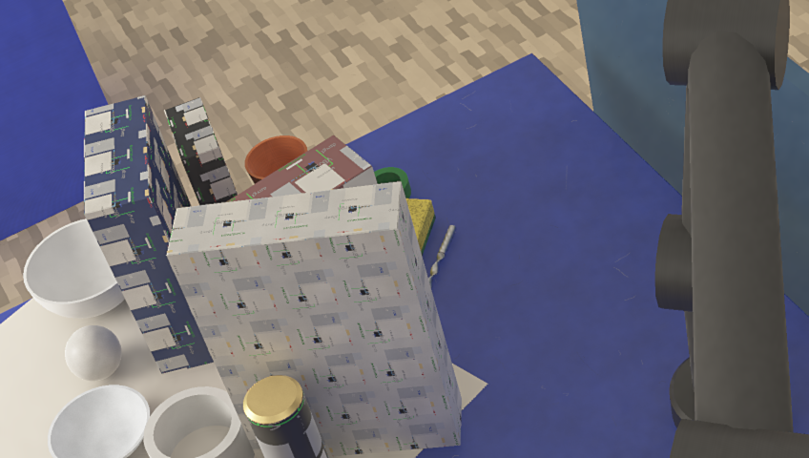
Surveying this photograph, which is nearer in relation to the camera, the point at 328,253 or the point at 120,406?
the point at 328,253

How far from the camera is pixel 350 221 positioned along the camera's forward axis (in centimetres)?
123.4

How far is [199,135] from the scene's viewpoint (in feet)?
5.061

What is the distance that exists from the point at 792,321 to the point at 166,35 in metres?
2.353

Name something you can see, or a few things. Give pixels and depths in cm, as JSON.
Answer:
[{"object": "box", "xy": [140, 225], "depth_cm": 141.3}]

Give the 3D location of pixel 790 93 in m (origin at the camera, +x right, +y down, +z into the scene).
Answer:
(0.360, -0.126, 1.429)

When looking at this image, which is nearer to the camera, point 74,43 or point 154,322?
point 154,322

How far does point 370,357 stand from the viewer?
52.35 inches

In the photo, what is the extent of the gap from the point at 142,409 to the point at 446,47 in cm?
191.3

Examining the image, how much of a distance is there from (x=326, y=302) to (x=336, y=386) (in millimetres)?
110

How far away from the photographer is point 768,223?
3.454 feet

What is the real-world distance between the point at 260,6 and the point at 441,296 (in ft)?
6.924

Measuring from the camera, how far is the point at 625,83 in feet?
5.852

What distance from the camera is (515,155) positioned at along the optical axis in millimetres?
1681

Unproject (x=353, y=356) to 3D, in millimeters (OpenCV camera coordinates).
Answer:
(-44, 111, 1330)

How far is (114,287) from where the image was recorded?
1583 mm

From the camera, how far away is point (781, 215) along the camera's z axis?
61.63 inches
